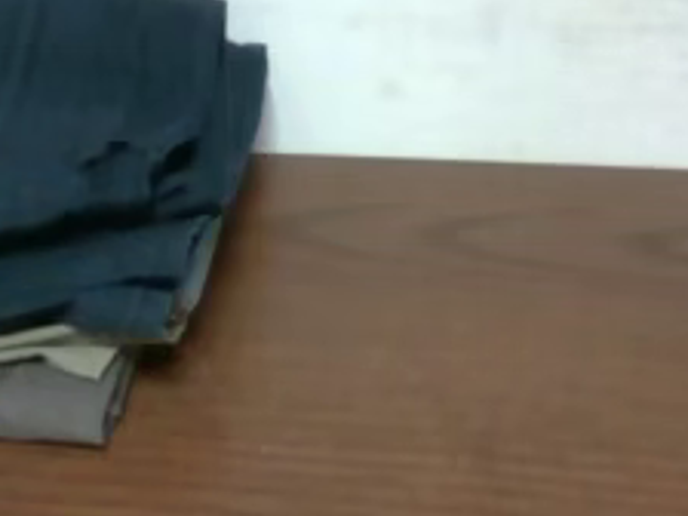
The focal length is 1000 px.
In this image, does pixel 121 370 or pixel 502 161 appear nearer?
pixel 121 370

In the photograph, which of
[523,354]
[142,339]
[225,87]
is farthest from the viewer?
[225,87]

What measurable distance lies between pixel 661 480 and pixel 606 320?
10.9cm

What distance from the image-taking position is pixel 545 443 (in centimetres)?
38.4

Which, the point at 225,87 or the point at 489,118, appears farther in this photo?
the point at 489,118

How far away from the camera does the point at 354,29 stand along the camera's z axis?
0.570 metres

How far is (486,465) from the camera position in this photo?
1.219ft

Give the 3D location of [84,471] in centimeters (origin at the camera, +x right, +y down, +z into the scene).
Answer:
(-9.4, 7.7, 36.0)

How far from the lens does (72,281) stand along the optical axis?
0.378 metres

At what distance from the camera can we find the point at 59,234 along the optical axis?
39.4cm

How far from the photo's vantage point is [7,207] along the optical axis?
390 mm

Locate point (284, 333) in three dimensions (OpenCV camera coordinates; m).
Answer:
(-0.026, 0.034, 0.444)

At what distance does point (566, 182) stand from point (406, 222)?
4.50 inches

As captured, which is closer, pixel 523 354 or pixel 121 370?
pixel 121 370

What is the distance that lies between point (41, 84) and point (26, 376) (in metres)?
0.169

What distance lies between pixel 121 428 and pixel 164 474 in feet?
0.106

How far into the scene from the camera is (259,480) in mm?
360

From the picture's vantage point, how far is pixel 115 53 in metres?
0.503

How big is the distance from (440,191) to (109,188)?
226 mm

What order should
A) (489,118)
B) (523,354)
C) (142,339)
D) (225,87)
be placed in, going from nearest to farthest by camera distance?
(142,339) → (523,354) → (225,87) → (489,118)

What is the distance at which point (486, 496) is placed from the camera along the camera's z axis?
0.356 m

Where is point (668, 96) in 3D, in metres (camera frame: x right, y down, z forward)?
(0.190, -0.094, 0.585)

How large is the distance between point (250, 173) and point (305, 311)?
152 millimetres
